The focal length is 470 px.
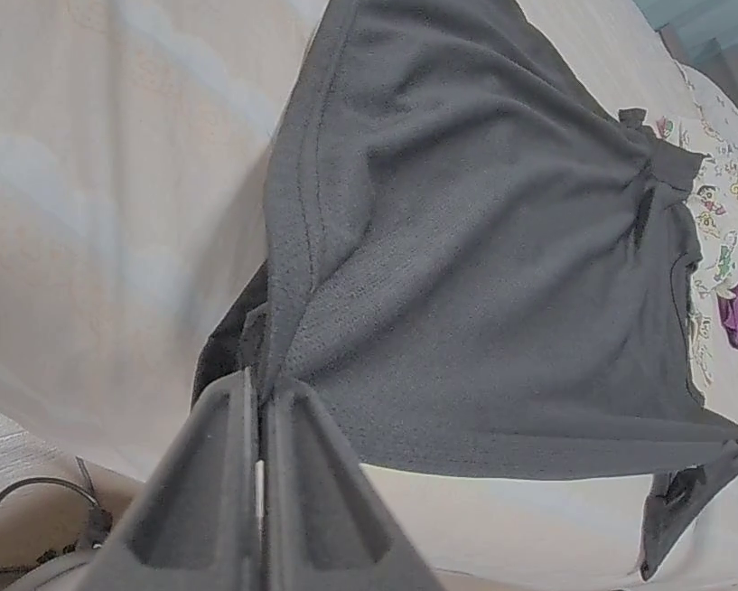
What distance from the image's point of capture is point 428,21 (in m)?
0.258

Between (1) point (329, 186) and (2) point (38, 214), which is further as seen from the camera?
(1) point (329, 186)

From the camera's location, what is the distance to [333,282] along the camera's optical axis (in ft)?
0.567

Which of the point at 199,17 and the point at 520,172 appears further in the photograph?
the point at 520,172

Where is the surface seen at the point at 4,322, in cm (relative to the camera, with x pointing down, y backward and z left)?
(1.5, -11.5, 10.4)

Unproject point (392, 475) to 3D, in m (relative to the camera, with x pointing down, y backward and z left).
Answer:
(0.074, -0.201, -0.011)

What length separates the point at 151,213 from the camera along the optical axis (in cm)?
13.3

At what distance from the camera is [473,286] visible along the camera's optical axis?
236 millimetres

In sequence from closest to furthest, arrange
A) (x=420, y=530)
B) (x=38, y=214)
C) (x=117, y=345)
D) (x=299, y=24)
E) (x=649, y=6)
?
1. (x=38, y=214)
2. (x=117, y=345)
3. (x=299, y=24)
4. (x=420, y=530)
5. (x=649, y=6)

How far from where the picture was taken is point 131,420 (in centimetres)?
14.3

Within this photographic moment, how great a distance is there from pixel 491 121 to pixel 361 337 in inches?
6.87

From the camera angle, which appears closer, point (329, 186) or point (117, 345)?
point (117, 345)

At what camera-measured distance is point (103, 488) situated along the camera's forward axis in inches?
18.84

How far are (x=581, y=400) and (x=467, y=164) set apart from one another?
162 mm

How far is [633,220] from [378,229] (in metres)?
0.365

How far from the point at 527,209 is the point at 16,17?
0.285 meters

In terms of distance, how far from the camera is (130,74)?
128 millimetres

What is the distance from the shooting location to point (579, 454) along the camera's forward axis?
28.5cm

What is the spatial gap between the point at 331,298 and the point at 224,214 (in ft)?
0.157

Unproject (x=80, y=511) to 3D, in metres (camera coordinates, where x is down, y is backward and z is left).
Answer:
(0.258, -0.455, 0.293)

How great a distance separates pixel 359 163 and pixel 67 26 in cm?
12.3

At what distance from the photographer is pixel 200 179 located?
145mm

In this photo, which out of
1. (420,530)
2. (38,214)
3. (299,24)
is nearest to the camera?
(38,214)
